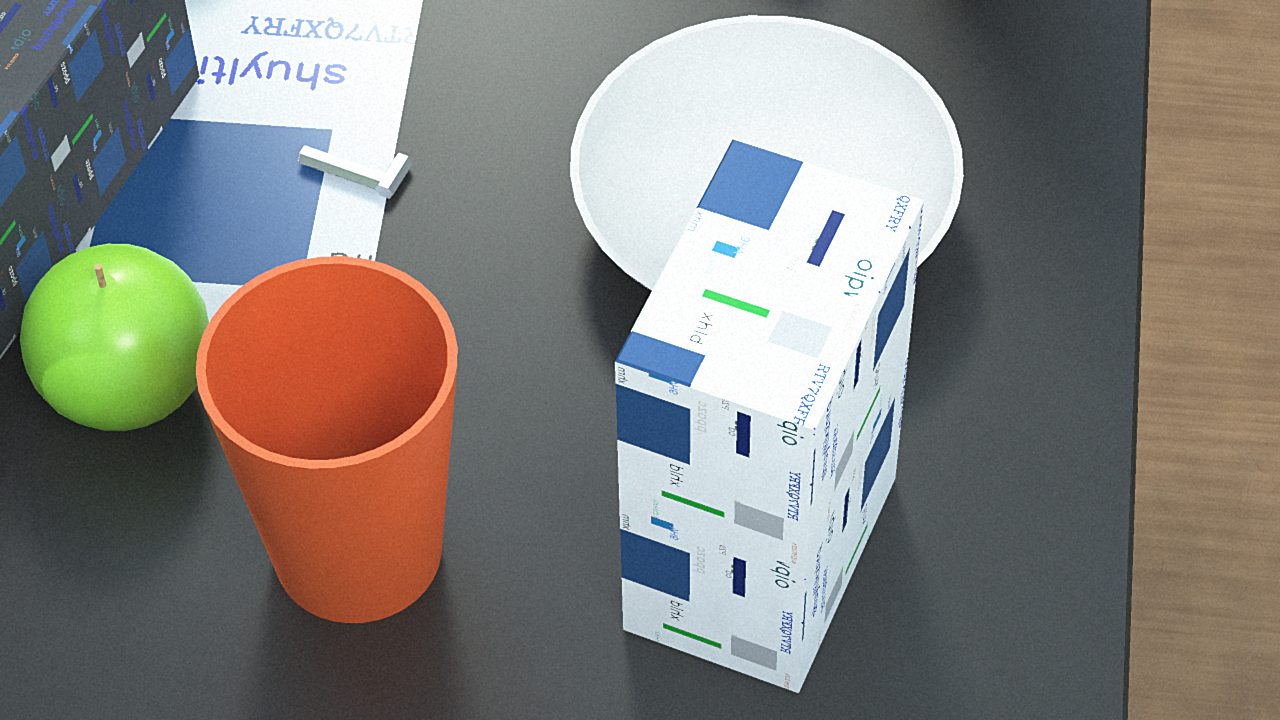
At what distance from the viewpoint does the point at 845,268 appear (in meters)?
0.905

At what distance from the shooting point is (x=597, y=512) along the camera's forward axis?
1039 millimetres

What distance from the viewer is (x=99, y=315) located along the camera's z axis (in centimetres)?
101.7

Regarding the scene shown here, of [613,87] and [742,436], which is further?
[613,87]

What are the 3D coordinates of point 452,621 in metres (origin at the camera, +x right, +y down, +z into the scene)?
(-0.063, 0.087, 1.015)

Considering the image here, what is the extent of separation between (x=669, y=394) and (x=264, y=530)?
0.537 feet

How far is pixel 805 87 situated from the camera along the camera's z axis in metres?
1.133

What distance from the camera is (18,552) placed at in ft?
3.387

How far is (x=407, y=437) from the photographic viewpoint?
0.923m

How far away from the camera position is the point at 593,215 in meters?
1.081

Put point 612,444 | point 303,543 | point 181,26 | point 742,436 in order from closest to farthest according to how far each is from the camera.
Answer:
point 742,436
point 303,543
point 612,444
point 181,26

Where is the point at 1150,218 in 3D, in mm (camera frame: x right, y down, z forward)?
(346, -96, 2063)

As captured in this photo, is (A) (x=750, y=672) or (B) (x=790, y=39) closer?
(A) (x=750, y=672)

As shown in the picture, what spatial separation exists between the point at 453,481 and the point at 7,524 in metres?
0.153

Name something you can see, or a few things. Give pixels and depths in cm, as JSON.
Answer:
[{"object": "cup", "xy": [331, 398], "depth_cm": 100.9}]

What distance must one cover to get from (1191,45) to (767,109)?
3.552 feet

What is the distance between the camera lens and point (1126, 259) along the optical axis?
1.100m

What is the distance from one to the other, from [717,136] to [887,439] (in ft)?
0.580
